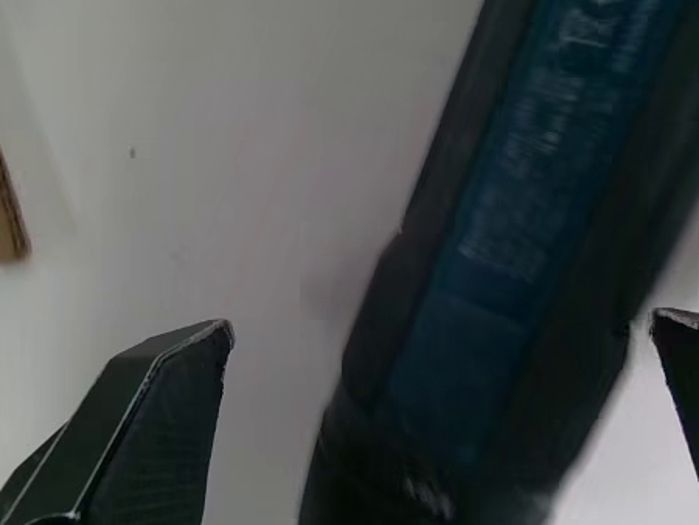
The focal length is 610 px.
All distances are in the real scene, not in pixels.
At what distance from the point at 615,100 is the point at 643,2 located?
0.011 metres

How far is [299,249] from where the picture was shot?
11.5 centimetres

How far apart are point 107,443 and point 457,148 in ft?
0.181

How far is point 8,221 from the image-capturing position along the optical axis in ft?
0.443

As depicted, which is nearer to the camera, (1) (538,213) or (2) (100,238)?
(1) (538,213)

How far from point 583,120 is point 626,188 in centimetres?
1.1

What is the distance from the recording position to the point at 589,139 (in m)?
0.073

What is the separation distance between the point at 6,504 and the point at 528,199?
0.222ft

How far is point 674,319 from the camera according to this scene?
86 millimetres

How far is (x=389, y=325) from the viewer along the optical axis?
8.7cm

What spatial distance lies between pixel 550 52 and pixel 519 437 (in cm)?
5.1

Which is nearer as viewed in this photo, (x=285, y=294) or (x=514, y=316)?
(x=514, y=316)

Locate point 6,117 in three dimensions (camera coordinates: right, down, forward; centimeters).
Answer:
(-6.7, -2.9, 12.6)

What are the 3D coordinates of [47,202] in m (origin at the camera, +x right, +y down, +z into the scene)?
(-0.061, -0.012, 0.129)

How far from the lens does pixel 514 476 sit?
8.4 cm

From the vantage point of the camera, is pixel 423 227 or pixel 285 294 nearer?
pixel 423 227

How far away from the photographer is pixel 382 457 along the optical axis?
3.41 inches

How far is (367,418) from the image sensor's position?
8.8 cm

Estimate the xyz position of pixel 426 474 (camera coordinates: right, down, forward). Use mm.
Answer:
(11, 30, 84)

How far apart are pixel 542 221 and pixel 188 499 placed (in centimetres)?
5.9

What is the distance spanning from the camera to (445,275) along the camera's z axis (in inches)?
3.16
